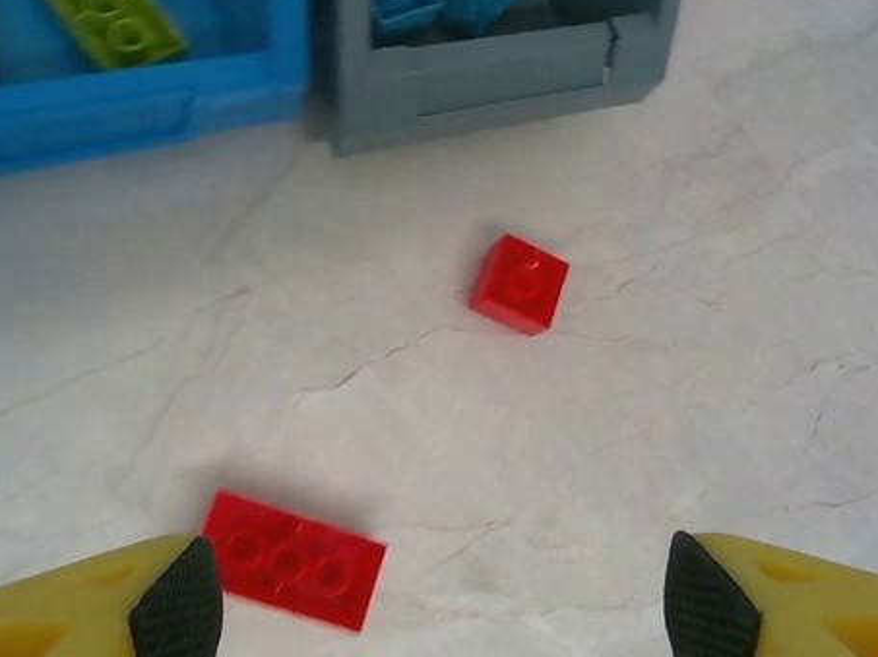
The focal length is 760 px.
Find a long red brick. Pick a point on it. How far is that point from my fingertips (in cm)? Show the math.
Where the fingertips would meet: at (443, 575), depth: about 9.3 cm
Long red brick: at (295, 557), depth: about 26.5 cm
Ahead = object depth - fingertip depth = 26.5 - 9.3 = 17.2 cm
Right of the fingertips: about -5.0 cm
Down from the fingertips: about 5.9 cm
Total distance = sqrt(ahead^2 + right^2 + down^2) = sqrt(17.2^2 + (-5.0)^2 + 5.9^2) = 18.9 cm
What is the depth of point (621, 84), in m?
0.331
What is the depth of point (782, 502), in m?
0.357
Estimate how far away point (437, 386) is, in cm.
31.8
